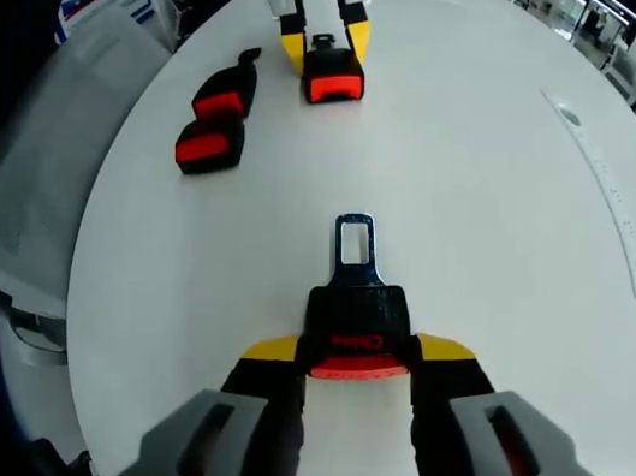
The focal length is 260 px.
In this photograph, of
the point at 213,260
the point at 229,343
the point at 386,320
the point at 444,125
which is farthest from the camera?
the point at 444,125

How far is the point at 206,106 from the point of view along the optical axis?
17.8cm

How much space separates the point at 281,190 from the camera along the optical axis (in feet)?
0.562

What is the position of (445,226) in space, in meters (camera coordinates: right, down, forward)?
(0.082, -0.007, 0.151)

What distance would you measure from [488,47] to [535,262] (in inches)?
14.64

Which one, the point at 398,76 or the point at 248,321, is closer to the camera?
the point at 248,321

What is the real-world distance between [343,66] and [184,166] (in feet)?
0.494

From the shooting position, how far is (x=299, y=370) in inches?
3.41

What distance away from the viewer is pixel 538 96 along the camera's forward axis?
0.670 feet

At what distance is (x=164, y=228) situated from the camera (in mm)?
170

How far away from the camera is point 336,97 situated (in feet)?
0.629

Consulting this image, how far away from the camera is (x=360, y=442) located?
0.354 ft

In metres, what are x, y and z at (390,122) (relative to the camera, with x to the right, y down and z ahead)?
(0.058, -0.096, 0.189)

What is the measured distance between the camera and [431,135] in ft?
0.592

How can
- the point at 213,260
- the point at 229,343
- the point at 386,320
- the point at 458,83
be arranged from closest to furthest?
the point at 386,320, the point at 229,343, the point at 213,260, the point at 458,83

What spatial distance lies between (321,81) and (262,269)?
151 mm

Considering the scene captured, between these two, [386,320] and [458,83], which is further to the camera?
[458,83]

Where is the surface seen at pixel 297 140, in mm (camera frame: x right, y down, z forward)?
(-17, -76, 188)

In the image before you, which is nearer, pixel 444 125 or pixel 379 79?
pixel 444 125

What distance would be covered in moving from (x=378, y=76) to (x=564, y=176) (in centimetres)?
21.9

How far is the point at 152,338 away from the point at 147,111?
0.882 feet

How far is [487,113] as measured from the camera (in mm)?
189

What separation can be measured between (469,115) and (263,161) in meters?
0.190
